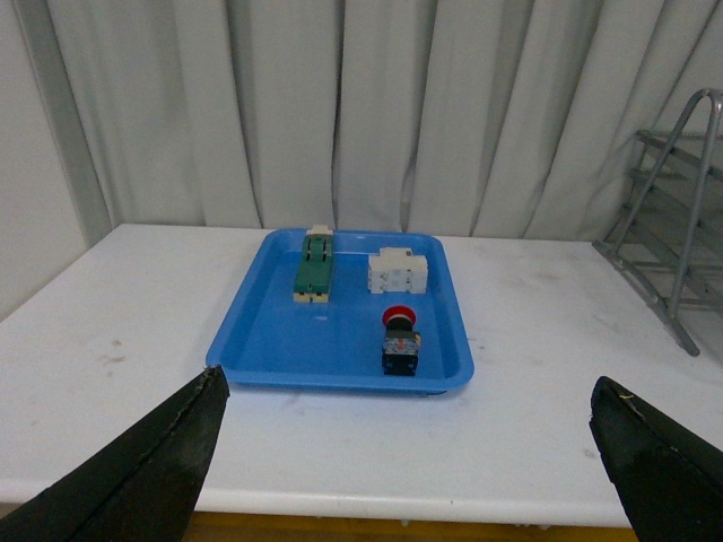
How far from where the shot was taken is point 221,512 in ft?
1.18

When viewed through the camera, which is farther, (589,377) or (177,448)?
(589,377)

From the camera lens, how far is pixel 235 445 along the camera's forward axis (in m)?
0.39

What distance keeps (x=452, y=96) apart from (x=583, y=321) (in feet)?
1.13

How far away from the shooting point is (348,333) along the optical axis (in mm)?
530

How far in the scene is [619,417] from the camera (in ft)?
0.29

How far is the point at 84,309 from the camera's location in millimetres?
558

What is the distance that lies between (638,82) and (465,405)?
50.1 centimetres

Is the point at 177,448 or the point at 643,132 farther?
the point at 643,132

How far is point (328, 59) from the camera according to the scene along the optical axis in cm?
59.0

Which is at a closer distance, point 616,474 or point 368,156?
point 616,474

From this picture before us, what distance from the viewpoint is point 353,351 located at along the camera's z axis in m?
0.50

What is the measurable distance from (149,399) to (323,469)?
0.19 m

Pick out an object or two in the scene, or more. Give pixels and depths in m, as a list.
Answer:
- white block [398,273]: 0.594 m
- blue tray [294,340]: 0.516 m
- green-and-cream switch [315,265]: 0.603 m
- button [398,342]: 0.468 m

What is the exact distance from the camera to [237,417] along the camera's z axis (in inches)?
16.50

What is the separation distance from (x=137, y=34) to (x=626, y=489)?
696 millimetres

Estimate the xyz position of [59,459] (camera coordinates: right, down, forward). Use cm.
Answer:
(-25.5, 15.3, 37.7)

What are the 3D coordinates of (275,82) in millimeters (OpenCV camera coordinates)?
(-116, -262, 605)
